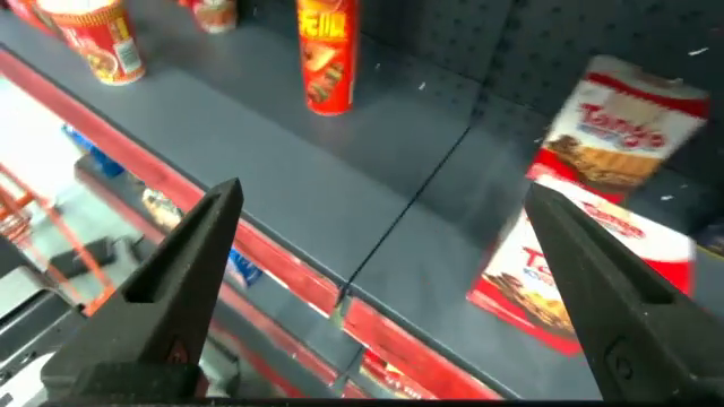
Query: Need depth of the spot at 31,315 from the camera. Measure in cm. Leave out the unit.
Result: 41.9
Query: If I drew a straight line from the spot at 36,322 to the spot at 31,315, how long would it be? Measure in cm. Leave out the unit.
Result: 1.0
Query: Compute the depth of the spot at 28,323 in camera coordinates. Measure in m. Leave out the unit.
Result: 0.416
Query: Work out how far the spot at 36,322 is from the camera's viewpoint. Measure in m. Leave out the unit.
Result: 0.420
